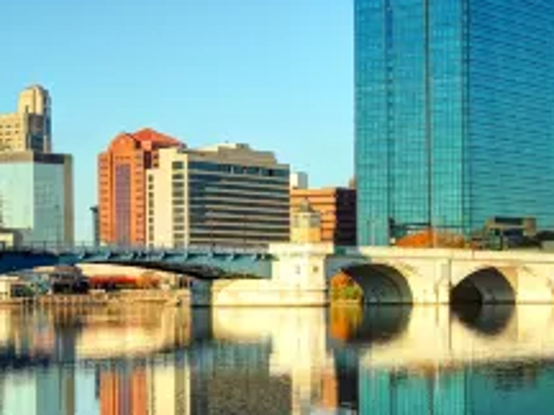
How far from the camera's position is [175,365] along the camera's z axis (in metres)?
79.1

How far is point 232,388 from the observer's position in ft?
208

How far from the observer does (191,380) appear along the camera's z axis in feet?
223

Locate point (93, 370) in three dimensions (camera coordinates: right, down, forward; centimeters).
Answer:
(-969, 861, 7562)

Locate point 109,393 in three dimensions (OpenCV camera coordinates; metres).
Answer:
(-7.15, 7.91, 60.84)

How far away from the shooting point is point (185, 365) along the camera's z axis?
79146mm

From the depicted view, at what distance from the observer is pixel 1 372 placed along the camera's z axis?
241 ft

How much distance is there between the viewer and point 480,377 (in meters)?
67.9

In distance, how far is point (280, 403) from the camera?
5641 centimetres

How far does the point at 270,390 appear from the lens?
2448 inches

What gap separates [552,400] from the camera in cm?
5557
